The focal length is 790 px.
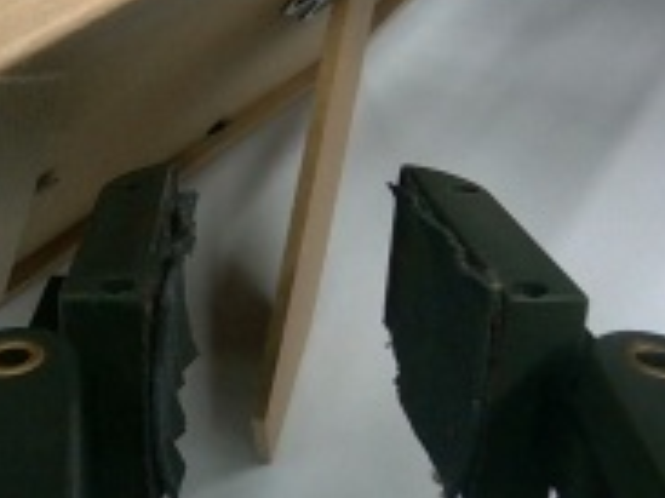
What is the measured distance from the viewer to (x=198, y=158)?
185mm

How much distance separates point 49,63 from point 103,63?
10 millimetres

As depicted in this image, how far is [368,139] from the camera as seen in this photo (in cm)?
20.0

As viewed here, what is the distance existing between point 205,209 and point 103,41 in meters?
0.12

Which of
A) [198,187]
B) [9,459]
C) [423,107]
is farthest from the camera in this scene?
[423,107]

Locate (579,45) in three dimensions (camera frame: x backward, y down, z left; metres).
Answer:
(-0.230, -0.057, -0.068)

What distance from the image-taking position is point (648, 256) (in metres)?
0.19

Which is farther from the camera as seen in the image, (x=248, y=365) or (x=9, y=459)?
(x=248, y=365)

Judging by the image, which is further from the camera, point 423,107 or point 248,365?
point 423,107

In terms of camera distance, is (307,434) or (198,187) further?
(198,187)

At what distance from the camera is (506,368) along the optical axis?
0.236 feet

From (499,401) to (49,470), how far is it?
0.129ft

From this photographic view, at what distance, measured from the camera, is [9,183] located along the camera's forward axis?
7.8 cm

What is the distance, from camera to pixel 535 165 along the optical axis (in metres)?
0.20

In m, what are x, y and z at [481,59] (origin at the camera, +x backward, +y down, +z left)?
(-0.221, -0.052, -0.040)

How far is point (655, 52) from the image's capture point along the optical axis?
23.2cm

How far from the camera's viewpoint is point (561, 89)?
219mm

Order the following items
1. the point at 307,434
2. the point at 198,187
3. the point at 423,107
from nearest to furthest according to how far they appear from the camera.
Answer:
the point at 307,434, the point at 198,187, the point at 423,107

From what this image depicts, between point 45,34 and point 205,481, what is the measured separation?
0.11 m

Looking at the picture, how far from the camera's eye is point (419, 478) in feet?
0.52

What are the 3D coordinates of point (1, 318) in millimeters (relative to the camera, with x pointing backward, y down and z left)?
(-156, 14, 68)

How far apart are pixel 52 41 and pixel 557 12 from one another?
0.666 ft

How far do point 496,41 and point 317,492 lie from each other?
0.14m
